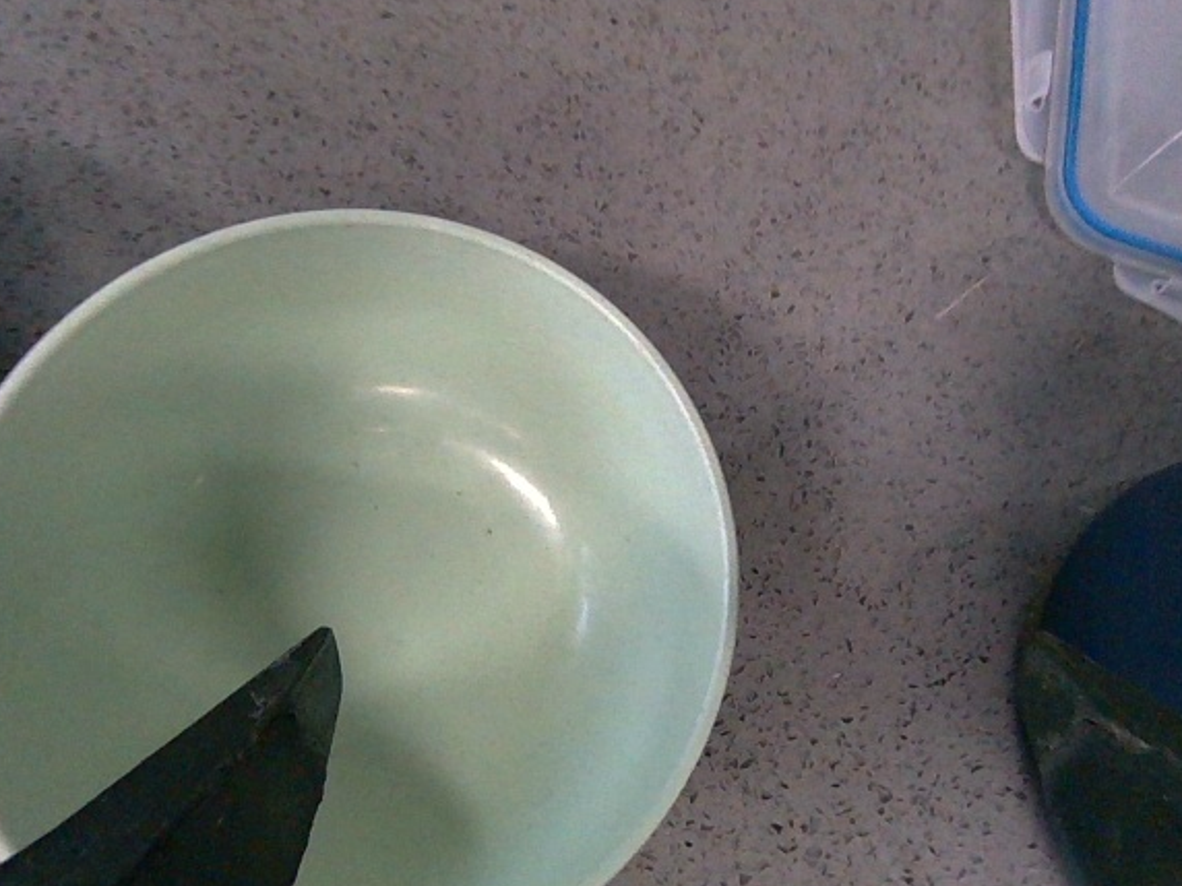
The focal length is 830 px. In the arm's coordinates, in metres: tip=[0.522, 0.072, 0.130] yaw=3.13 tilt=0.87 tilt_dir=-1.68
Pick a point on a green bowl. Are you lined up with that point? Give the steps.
Green bowl: at (377, 426)
Where the gripper would land if lowered straight down: (586, 696)
Gap right in the image ≈ -0.050 m
Gap up in the image ≈ 0.058 m
Image right, in the arm's axes = (cos(yaw), sin(yaw)) = (cos(3.13), sin(3.13)) = (-1.000, 0.012)
Image up, in the arm's axes = (-sin(yaw), cos(yaw)) = (-0.012, -1.000)
Move = gap right × image right + gap up × image up = -0.050 × (-1.000, 0.012) + 0.058 × (-0.012, -1.000) = (0.049, -0.059) m
Target = tip + move = (0.522, 0.072) + (0.049, -0.059) = (0.571, 0.013) m
Distance to move = √(0.049² + (-0.059)²) = 0.077 m
Lined up (within 0.02 m)? 0.077 ≥ 0.02, so no
